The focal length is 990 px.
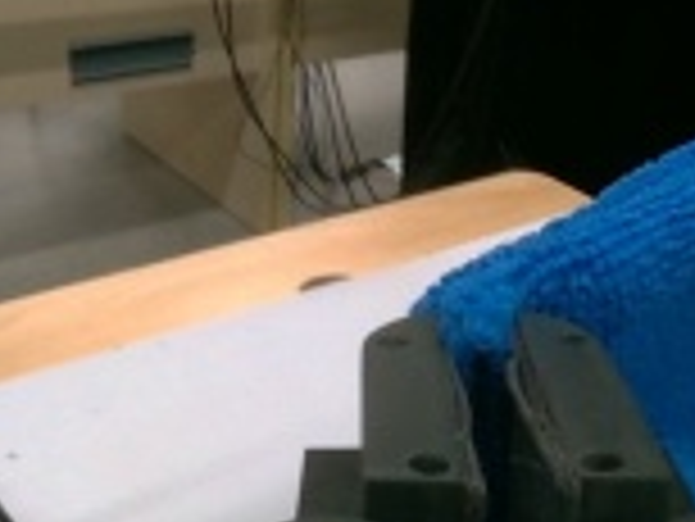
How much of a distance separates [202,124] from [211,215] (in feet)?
0.600

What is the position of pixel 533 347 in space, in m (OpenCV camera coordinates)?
(0.018, 0.009, 0.097)

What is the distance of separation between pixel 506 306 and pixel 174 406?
0.355 m

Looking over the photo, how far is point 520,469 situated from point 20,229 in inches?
73.77

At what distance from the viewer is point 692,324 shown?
134 mm

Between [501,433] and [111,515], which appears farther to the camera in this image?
[111,515]

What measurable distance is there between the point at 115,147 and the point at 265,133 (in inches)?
22.42

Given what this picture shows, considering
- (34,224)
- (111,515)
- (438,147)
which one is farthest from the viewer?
(34,224)

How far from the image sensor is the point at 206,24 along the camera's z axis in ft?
5.363

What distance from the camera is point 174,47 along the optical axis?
5.323 ft

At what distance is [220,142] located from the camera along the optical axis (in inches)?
77.10

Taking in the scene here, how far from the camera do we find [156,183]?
2077mm

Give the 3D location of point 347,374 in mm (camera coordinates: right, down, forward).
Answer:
(0, 56, 480)

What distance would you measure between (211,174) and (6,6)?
64.1 centimetres

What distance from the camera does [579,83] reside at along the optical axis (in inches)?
65.66

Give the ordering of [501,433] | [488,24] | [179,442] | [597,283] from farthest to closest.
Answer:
1. [488,24]
2. [179,442]
3. [597,283]
4. [501,433]

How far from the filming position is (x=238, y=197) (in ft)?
6.447

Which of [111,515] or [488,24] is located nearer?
[111,515]

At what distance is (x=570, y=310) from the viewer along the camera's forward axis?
0.116m

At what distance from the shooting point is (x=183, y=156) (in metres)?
2.079

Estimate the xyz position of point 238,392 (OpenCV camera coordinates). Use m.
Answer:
(-0.051, 0.062, 0.460)

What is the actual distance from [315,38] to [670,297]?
5.489 feet

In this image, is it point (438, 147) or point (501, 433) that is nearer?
point (501, 433)
